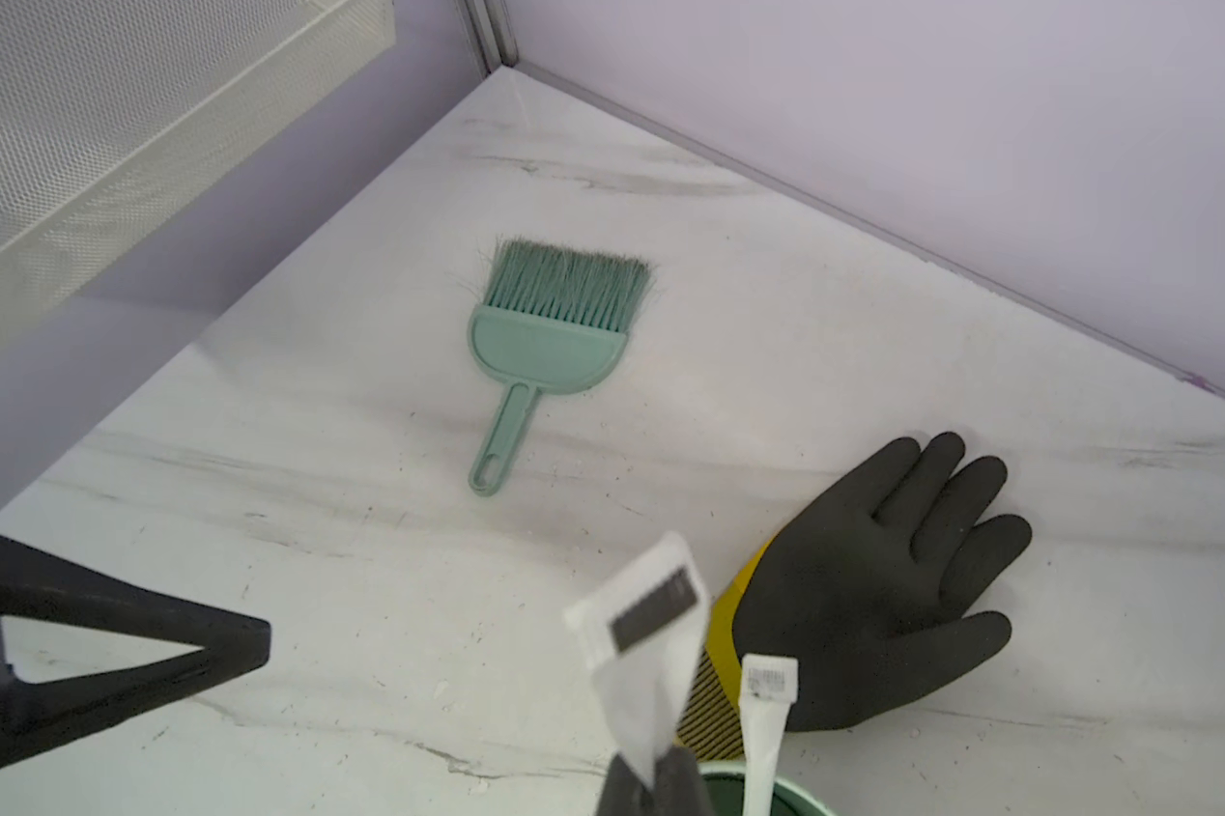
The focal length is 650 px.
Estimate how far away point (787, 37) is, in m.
0.456
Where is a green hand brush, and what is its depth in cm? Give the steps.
Pixel: (556, 311)
Edges: (492, 493), (576, 251)
Apparent span = sqrt((576 - 492)^2 + (493 - 251)^2) = 256 px
Physical span: about 18.5 cm
Depth = focal length * physical span / apparent span = 650 * 18.5 / 256 = 47.0 cm
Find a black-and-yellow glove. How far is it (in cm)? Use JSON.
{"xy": [853, 596], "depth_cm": 35.8}
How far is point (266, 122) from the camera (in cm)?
39.0
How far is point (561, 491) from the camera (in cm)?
42.4
